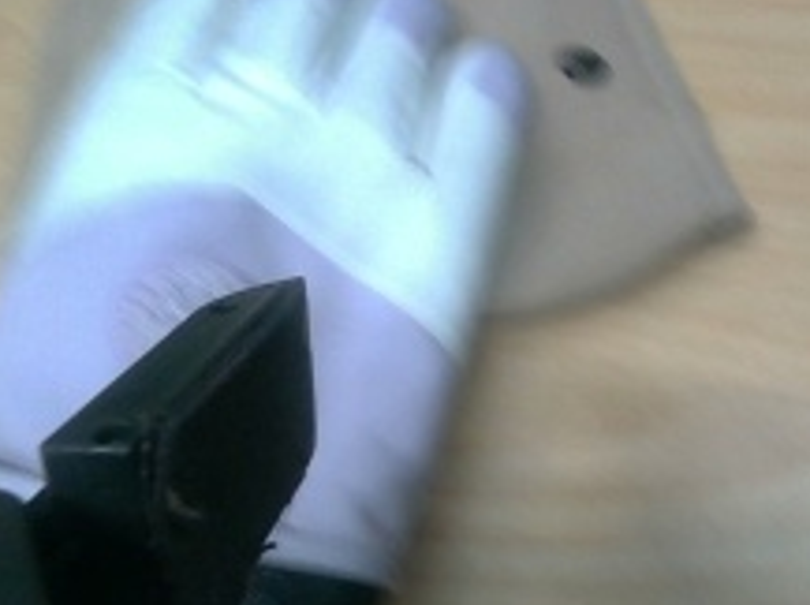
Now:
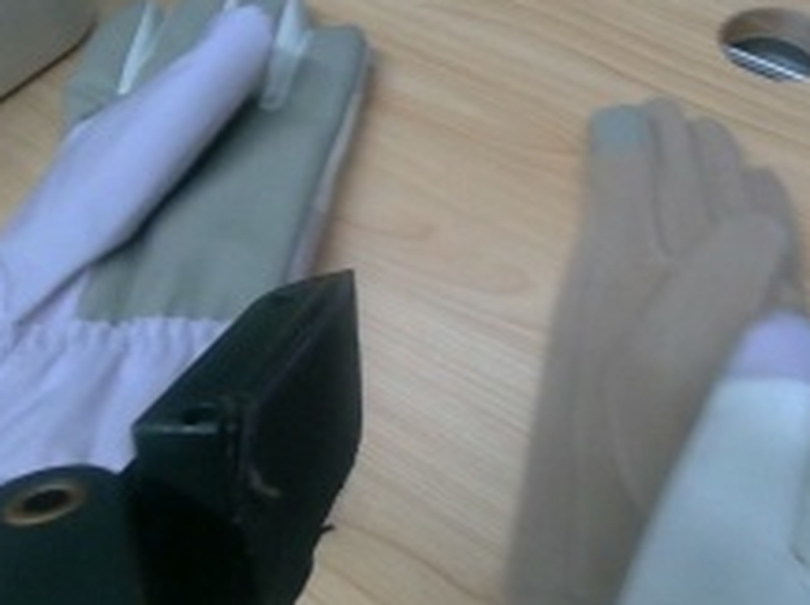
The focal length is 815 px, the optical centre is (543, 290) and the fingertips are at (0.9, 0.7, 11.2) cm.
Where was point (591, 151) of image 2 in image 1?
out of view
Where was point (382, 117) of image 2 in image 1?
out of view
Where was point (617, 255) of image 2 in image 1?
out of view
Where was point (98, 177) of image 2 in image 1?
out of view
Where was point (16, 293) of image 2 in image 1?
out of view
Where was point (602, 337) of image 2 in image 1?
[89, 44]
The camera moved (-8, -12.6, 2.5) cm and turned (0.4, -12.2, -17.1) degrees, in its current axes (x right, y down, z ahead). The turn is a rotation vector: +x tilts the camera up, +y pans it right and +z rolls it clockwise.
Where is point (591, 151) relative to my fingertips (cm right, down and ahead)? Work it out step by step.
Match in image 1: out of view, so can't triangulate
Estimated depth: about 30.1 cm
Right of the camera = (x - centre x) * depth / focal length = (591 - 543) * 30.1 / 815 = 1.8 cm
Down from the camera = (y - centre y) * depth / focal length = (151 - 290) * 30.1 / 815 = -5.1 cm
Offset = (right, down, depth) - fingertips = (1.8, -5.1, 30.1) - (0.9, 0.7, 11.2) = (0.9, -5.8, 18.9) cm
Would the fingertips close on that exact spot? no
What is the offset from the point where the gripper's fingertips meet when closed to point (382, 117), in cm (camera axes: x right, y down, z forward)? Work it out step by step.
Match in image 1: out of view, so can't triangulate
Estimated depth: about 32.8 cm
Right of the camera = (x - centre x) * depth / focal length = (382 - 543) * 32.8 / 815 = -6.5 cm
Down from the camera = (y - centre y) * depth / focal length = (117 - 290) * 32.8 / 815 = -7.0 cm
Offset = (right, down, depth) - fingertips = (-6.5, -7.0, 32.8) - (0.9, 0.7, 11.2) = (-7.4, -7.7, 21.6) cm
Would the fingertips close on that exact spot? no
